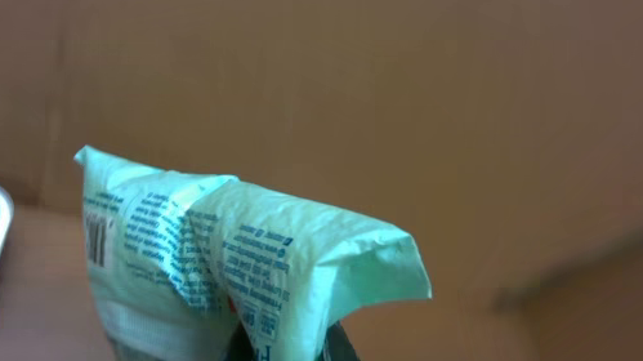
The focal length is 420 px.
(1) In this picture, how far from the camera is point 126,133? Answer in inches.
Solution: 13.8
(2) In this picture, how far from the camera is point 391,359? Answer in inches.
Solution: 20.3
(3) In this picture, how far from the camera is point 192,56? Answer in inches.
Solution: 12.0
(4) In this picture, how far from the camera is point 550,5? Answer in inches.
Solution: 12.6
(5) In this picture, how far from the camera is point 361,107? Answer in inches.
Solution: 14.3
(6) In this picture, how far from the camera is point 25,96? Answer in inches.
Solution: 12.2
